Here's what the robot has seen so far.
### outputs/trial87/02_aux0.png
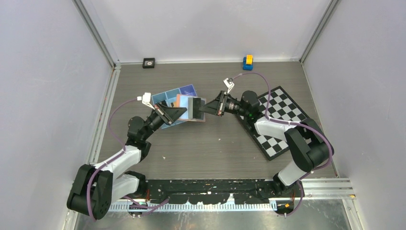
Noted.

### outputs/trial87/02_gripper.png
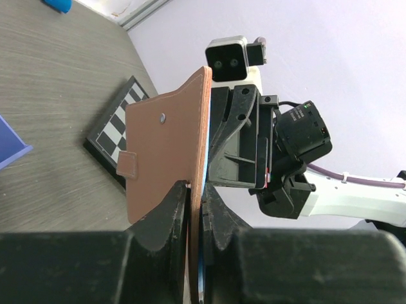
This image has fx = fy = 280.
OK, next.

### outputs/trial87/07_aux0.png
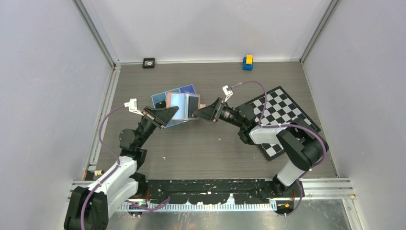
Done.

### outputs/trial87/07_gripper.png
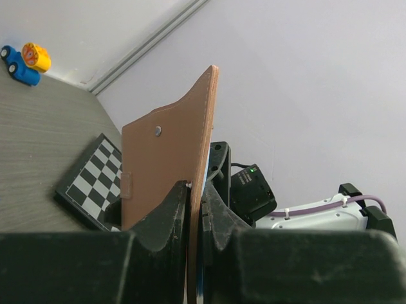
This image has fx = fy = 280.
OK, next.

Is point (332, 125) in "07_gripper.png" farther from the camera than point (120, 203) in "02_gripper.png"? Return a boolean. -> True
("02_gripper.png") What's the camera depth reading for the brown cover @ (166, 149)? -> 16.9 cm
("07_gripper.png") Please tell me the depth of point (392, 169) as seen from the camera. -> 77.0 cm
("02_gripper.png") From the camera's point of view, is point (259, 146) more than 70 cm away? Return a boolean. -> False
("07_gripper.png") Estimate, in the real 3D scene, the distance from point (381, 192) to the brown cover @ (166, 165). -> 80.3 cm
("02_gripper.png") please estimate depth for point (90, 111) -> 49.2 cm
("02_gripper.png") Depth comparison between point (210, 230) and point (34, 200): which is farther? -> Point (34, 200)
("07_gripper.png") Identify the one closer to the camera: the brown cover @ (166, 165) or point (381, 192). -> The brown cover @ (166, 165)
